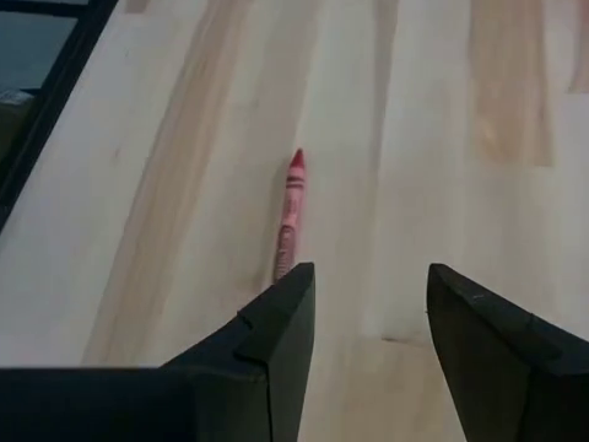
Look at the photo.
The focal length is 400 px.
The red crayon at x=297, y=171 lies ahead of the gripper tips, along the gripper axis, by 9.7 centimeters.
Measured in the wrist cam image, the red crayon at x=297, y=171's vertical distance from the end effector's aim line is 0.9 centimeters up.
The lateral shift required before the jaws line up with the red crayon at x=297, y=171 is 3.2 centimeters to the left.
